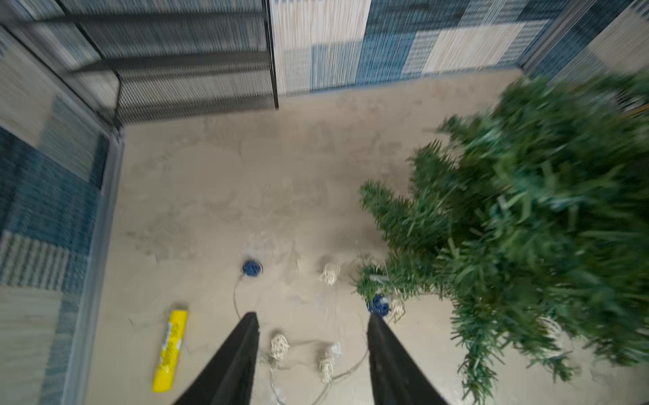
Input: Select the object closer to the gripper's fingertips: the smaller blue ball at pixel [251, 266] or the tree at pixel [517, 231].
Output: tree
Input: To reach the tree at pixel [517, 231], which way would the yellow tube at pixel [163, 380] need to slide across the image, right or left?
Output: right
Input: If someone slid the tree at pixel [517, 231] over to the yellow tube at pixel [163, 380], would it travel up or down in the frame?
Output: down
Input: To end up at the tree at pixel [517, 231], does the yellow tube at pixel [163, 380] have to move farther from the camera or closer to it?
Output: closer
